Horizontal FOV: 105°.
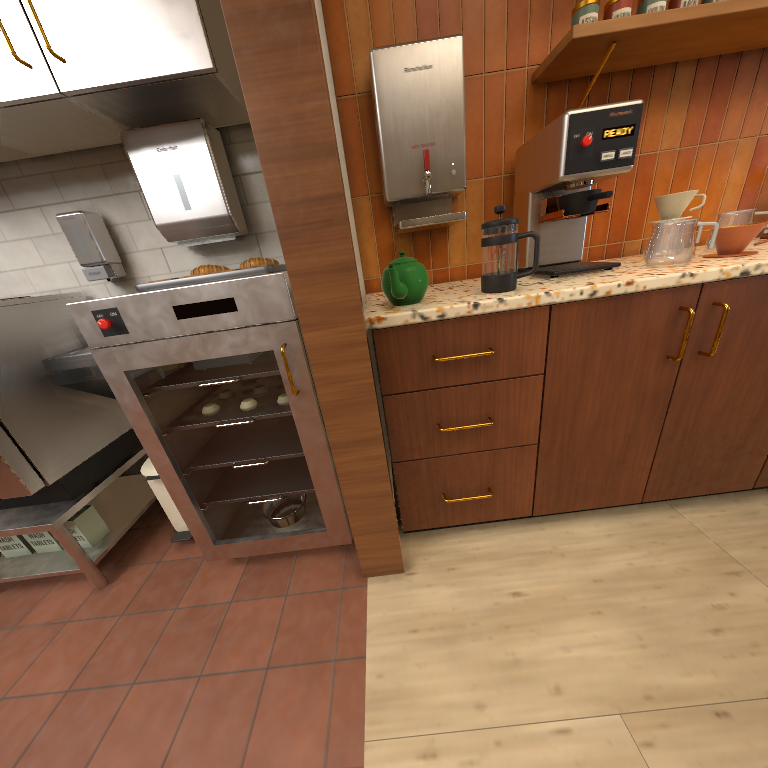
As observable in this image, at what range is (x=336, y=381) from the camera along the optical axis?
2.457ft

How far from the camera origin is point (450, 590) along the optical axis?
0.974 metres

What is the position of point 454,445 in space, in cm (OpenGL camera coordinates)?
(22.8, -19.9, -94.9)

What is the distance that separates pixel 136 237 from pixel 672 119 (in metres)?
2.140

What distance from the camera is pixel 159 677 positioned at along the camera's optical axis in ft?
2.830

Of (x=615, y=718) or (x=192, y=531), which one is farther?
(x=192, y=531)

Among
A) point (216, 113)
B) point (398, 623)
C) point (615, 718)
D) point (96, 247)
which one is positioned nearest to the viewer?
point (615, 718)

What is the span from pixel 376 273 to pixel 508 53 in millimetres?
852

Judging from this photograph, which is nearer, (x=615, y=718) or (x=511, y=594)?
(x=615, y=718)

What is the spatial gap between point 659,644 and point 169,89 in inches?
79.95

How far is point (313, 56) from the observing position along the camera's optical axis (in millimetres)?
509

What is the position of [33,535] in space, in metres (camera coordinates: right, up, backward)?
(-1.395, -0.603, -1.165)

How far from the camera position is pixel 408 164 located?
1.028m

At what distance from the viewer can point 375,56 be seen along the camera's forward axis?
916 millimetres

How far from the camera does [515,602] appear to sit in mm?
916

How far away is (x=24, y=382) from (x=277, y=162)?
1198mm

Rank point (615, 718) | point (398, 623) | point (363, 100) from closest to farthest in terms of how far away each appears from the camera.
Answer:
point (615, 718)
point (398, 623)
point (363, 100)

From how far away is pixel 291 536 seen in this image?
106.8 centimetres

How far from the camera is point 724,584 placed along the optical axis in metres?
0.885

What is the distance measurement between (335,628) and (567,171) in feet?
5.062

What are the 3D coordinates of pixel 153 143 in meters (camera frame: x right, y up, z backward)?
(-0.770, 0.803, -0.978)

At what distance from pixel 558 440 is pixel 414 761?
0.882 m
